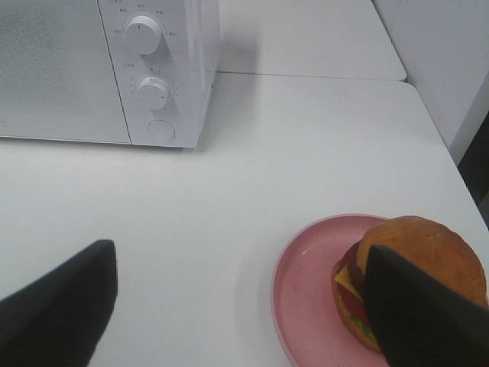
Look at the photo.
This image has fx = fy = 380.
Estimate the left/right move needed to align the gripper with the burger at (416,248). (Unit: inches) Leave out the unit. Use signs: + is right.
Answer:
5.5
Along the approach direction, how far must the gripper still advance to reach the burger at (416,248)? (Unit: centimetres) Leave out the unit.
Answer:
16.2
